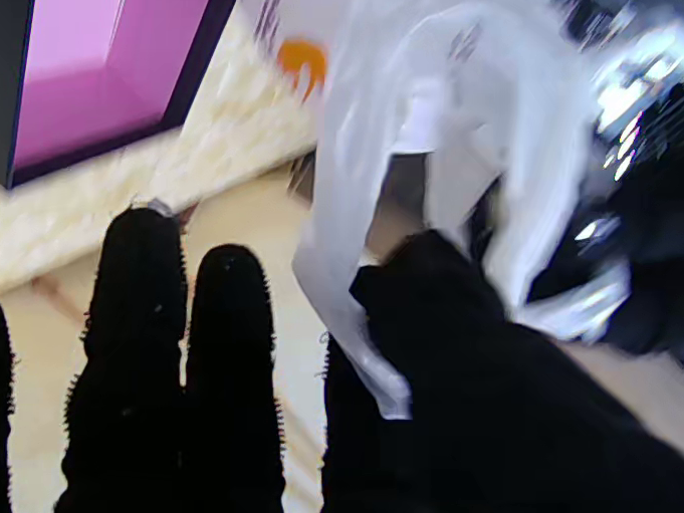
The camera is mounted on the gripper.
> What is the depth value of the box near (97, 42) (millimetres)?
324 millimetres.
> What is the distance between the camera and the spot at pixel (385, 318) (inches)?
3 inches.
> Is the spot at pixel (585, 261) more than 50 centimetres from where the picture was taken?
No.
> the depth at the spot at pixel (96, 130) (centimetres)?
30 centimetres.
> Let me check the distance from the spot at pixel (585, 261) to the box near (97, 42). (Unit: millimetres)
293 millimetres.
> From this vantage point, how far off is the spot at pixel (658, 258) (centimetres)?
22 centimetres.
